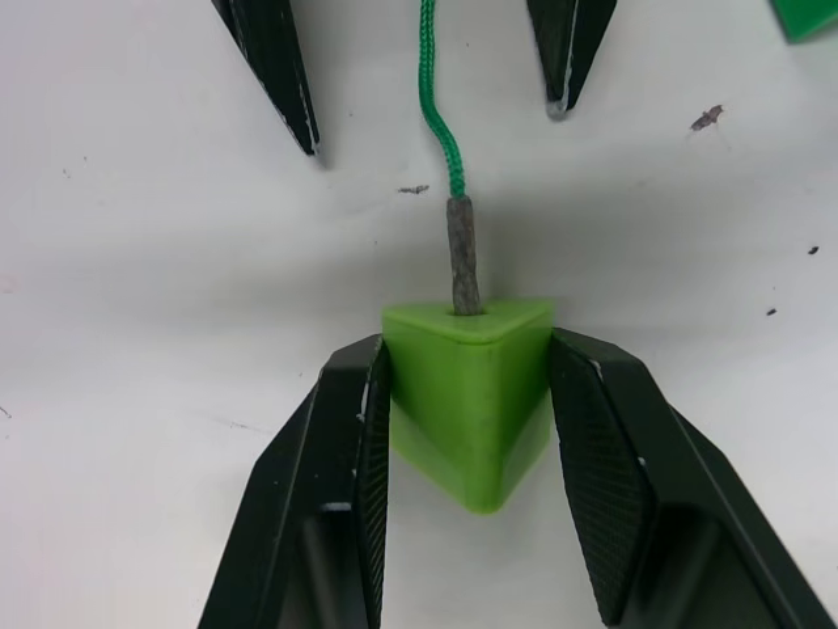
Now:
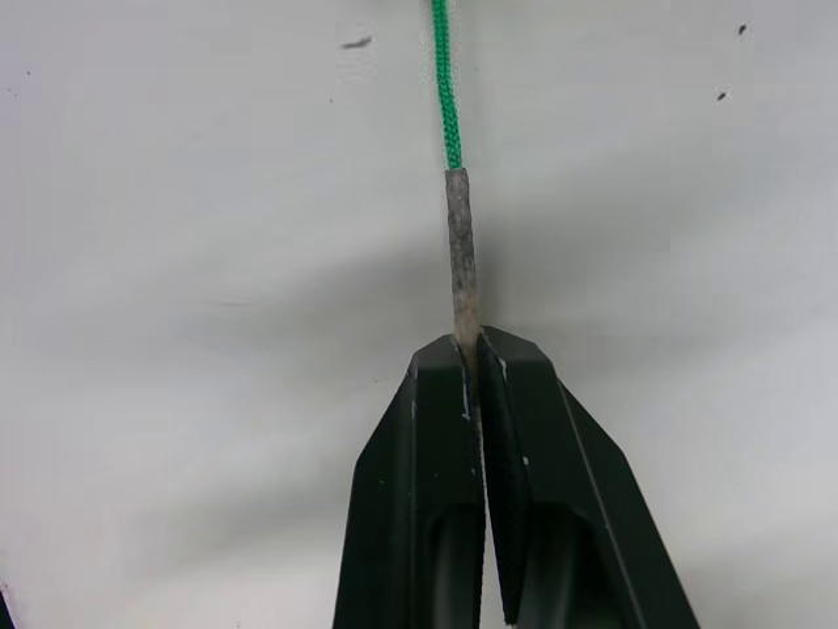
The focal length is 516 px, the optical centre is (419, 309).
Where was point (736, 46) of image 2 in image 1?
[802, 261]
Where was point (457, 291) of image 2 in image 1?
moved
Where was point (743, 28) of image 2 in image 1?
[814, 243]
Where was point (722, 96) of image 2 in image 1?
[775, 308]
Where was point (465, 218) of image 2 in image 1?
moved
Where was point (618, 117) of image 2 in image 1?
[662, 313]
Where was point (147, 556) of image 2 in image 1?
out of view
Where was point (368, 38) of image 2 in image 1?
[424, 185]
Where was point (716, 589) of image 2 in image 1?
out of view
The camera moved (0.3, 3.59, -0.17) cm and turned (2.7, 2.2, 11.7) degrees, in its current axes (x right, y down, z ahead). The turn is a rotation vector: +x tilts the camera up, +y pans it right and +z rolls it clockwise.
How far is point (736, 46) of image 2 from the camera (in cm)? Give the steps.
Match in image 1: (802, 261)
Lens distortion: small
With the camera's turn undone = (802, 261) rotated by (-2.7, -2.2, -11.7) degrees = (755, 214)
Disparity in y = 214 - 46 = 168 px
Pixels from centre = 214 - 309 = -95 px
Depth = (focal length × move down - pixels from centre × move ahead) / disparity = (516 × 3.59 - (-95) × (-0.17)) / 168 = (1852.44 - 16.15) / 168 = 1836.29 / 168 = 10.9 cm
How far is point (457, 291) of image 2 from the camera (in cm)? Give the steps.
Match in image 1: it moved, so can't triangulate
Estimated depth ≈ 10.0 cm
